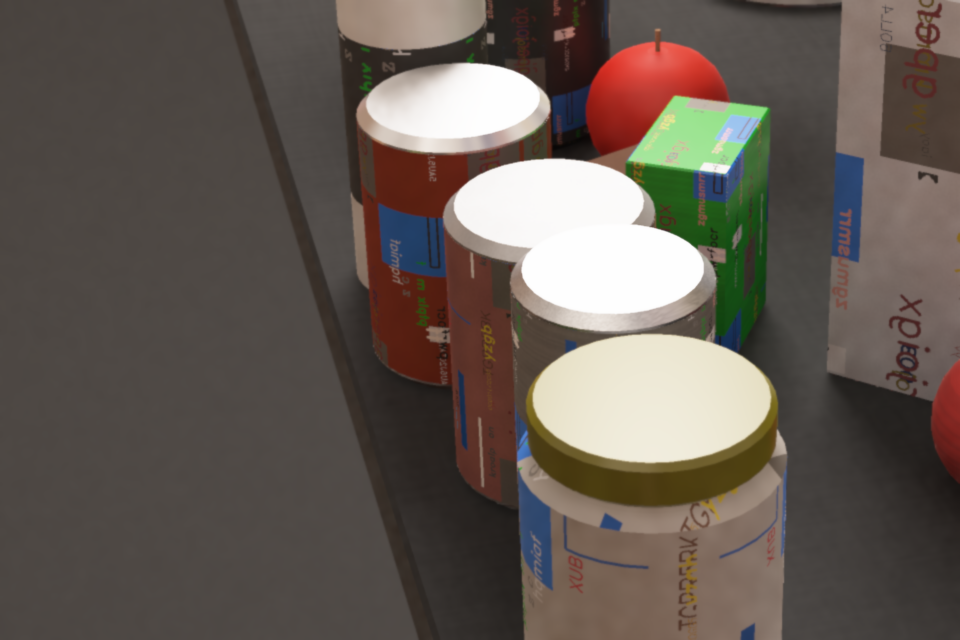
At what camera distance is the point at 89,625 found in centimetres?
217.4

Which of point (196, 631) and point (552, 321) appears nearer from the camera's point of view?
point (552, 321)

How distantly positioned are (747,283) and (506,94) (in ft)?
0.41

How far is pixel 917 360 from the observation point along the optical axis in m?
0.89

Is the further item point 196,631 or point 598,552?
point 196,631

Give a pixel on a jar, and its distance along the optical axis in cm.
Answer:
[652,495], 63.7 cm

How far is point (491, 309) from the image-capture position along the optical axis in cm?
80.2

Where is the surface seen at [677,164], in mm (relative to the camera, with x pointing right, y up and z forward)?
(74, 59, 881)

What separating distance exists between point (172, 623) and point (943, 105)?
1.46m

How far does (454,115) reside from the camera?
87.8 cm

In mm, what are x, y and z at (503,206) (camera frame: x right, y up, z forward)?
(8, 40, 814)

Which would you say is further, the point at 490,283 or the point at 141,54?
the point at 141,54

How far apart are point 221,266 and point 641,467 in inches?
84.73

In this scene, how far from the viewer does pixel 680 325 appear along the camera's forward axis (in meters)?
0.73

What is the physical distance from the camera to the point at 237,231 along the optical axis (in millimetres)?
2828

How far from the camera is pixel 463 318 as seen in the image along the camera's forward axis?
81.6 cm

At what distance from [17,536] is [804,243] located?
1444 millimetres

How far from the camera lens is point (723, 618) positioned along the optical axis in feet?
2.17
